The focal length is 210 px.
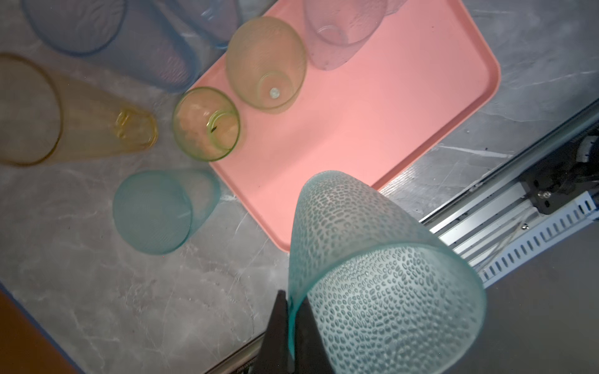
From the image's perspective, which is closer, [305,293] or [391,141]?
[305,293]

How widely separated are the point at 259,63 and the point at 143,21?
0.317 ft

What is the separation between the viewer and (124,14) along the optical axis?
0.515ft

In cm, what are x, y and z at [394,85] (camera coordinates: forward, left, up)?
(29.2, -14.1, 12.8)

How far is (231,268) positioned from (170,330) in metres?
0.149

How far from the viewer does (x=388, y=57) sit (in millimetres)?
287

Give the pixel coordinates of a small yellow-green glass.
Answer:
(205,125)

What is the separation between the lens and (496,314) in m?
0.341

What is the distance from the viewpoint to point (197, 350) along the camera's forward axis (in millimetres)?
354

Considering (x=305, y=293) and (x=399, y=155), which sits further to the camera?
(x=399, y=155)

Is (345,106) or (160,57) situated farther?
(345,106)

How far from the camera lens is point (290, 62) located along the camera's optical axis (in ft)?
0.650

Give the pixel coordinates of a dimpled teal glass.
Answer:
[373,275]

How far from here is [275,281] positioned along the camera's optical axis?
33.6cm

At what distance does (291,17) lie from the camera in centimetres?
28.1

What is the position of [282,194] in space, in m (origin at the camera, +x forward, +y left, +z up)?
(0.314, 0.016, -0.015)

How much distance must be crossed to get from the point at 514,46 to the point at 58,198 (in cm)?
69.5

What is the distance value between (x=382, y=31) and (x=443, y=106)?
0.423 ft

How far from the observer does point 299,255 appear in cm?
9.4
